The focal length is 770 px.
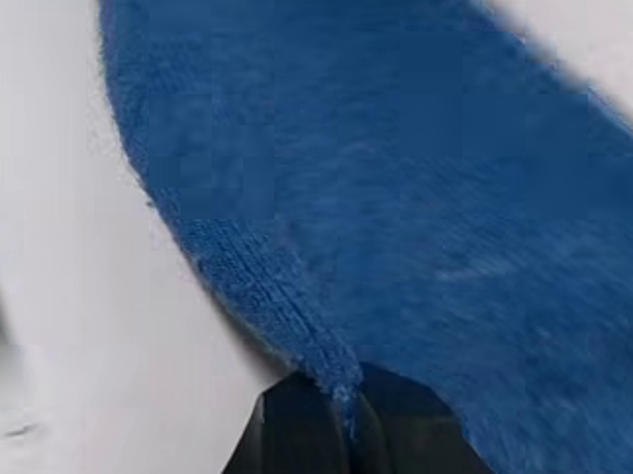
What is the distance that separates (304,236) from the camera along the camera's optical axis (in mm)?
116

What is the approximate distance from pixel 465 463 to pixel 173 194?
0.066 metres

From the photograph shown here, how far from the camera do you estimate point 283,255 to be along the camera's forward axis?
0.110m

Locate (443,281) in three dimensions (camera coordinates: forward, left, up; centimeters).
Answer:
(11.5, -1.9, -0.7)

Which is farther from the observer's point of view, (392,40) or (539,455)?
(392,40)

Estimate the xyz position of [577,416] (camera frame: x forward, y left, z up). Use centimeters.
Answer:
(10.6, -3.6, -2.5)

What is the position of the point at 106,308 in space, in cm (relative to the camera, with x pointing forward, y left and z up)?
(12.3, 3.4, -1.2)

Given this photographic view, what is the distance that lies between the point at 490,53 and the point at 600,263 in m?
0.045

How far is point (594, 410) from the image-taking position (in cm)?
10.7

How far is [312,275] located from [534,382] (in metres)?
0.035

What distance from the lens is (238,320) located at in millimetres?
119

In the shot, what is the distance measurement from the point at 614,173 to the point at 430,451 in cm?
7.6

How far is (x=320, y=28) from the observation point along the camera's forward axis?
14.0 cm

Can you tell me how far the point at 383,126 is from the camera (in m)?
0.130

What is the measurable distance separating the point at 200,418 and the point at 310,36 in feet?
0.227

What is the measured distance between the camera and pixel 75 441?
114 millimetres

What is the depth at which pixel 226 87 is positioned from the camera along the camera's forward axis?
12.6cm

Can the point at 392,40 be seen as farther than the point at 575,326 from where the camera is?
Yes

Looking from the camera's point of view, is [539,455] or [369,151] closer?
[539,455]

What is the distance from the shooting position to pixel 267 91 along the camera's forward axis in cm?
12.9

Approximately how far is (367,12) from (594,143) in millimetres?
46
